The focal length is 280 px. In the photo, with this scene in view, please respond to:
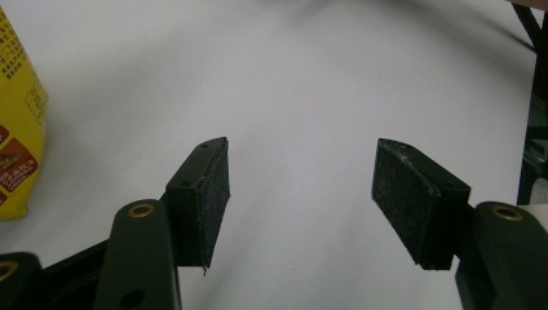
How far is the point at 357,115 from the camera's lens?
21.8 centimetres

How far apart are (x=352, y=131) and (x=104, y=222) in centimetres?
17.0

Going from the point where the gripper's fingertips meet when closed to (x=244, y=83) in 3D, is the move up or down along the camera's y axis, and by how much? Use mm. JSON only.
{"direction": "up", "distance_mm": 54}

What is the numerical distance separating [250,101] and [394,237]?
13.4cm

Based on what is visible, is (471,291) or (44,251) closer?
(471,291)

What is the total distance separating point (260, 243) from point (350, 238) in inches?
2.27

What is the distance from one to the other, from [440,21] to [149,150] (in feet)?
1.06

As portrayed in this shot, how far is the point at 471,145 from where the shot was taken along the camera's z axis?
236mm

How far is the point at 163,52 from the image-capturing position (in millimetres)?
199

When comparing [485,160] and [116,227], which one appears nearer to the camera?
[116,227]

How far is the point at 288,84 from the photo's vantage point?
0.21 metres

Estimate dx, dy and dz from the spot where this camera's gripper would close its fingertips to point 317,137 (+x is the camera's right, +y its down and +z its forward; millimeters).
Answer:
(21, -14, 88)

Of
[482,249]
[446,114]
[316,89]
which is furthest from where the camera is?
[446,114]

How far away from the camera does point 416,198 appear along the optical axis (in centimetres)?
8.0

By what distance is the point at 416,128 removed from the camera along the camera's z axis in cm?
22.9

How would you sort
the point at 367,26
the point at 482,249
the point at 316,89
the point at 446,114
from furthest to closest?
1. the point at 367,26
2. the point at 446,114
3. the point at 316,89
4. the point at 482,249

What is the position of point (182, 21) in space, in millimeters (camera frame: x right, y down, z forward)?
(-71, -104, 216)

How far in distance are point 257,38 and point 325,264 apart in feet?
0.58

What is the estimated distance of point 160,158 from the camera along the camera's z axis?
16.6cm

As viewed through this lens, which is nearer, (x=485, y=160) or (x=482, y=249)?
(x=482, y=249)

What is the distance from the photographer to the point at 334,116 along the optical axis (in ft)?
0.69

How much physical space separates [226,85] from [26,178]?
124 millimetres

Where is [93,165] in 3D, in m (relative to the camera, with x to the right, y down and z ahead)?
(-0.100, 0.006, 0.155)

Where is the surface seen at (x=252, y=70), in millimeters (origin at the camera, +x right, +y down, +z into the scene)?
(-16, -64, 211)

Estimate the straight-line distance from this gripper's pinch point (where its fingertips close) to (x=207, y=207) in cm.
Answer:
4.5

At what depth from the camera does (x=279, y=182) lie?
179 mm

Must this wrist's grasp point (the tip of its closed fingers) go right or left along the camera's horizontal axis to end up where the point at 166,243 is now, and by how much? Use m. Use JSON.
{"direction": "left", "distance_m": 0.032}
